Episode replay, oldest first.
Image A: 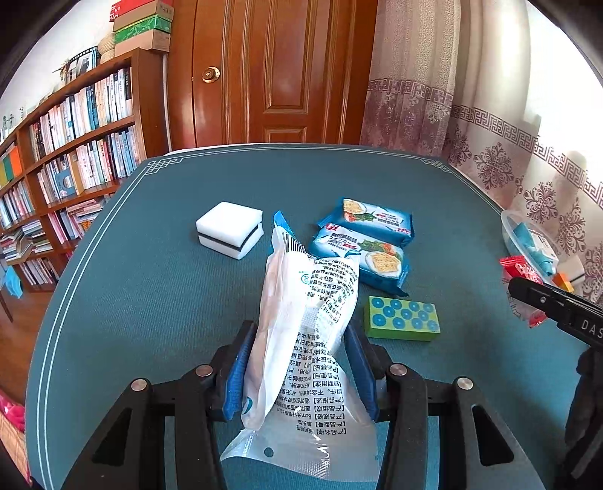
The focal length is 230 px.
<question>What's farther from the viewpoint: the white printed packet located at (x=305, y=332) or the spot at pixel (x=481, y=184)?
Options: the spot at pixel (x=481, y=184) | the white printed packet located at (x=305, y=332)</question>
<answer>the spot at pixel (x=481, y=184)</answer>
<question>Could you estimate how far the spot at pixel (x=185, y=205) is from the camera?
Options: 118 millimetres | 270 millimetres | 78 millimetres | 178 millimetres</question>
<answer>270 millimetres</answer>
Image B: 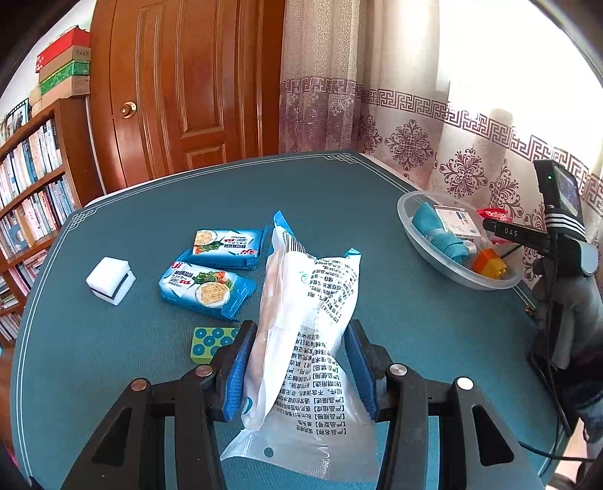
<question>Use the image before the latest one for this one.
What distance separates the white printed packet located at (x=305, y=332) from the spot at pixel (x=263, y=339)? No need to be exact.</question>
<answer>18 millimetres</answer>
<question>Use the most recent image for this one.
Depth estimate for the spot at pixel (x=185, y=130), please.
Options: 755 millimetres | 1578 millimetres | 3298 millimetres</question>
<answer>755 millimetres</answer>
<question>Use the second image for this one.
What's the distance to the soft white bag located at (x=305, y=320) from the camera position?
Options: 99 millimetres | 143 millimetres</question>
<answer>99 millimetres</answer>
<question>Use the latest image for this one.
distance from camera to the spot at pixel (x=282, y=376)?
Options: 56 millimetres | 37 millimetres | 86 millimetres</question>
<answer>86 millimetres</answer>
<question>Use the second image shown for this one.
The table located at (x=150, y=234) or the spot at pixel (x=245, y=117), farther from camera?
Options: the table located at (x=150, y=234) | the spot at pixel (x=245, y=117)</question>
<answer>the spot at pixel (x=245, y=117)</answer>
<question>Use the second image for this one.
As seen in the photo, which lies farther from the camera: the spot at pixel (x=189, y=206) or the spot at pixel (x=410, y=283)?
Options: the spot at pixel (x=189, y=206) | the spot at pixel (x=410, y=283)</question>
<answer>the spot at pixel (x=189, y=206)</answer>
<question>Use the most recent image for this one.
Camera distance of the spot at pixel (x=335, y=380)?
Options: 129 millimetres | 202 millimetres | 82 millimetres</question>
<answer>82 millimetres</answer>
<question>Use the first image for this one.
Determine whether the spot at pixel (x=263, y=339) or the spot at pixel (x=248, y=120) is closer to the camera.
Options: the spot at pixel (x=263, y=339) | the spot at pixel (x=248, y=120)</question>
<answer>the spot at pixel (x=263, y=339)</answer>
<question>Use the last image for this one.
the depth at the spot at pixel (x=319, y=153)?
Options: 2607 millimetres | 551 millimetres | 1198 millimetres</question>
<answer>551 millimetres</answer>
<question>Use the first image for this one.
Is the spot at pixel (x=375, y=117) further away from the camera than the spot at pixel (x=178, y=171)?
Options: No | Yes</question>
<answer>Yes</answer>
